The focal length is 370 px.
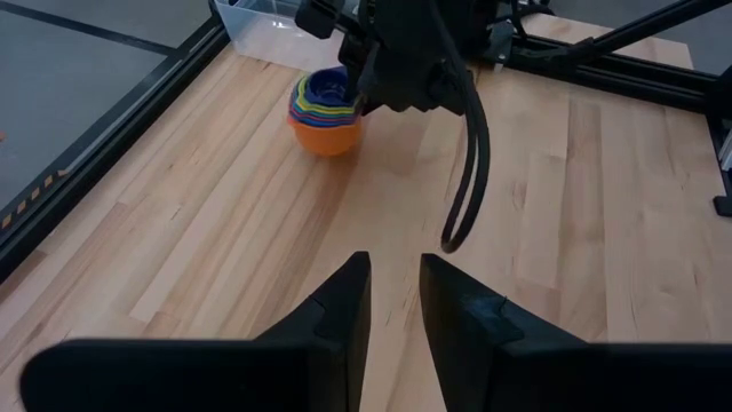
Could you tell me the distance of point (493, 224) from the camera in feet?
1.377

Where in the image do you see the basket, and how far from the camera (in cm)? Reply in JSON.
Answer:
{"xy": [263, 21], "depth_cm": 50.2}

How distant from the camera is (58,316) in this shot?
0.342 m

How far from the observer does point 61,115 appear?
1685 mm

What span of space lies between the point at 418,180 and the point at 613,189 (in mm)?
245

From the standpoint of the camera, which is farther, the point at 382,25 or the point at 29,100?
the point at 29,100

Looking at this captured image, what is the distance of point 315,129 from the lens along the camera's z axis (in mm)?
395

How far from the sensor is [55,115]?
168.3 centimetres

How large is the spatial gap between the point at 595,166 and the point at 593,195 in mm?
49

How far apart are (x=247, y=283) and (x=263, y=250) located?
38 mm

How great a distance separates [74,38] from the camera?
2.002m

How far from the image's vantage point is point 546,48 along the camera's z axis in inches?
22.95

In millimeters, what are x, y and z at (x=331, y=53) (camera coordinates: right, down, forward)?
(-52, -218, 513)

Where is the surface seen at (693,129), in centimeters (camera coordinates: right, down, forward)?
(46.2, -11.4, 52.1)

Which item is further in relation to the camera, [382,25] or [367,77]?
[367,77]

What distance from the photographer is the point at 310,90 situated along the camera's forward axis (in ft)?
1.304

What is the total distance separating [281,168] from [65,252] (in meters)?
0.238

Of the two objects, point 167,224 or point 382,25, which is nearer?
point 382,25
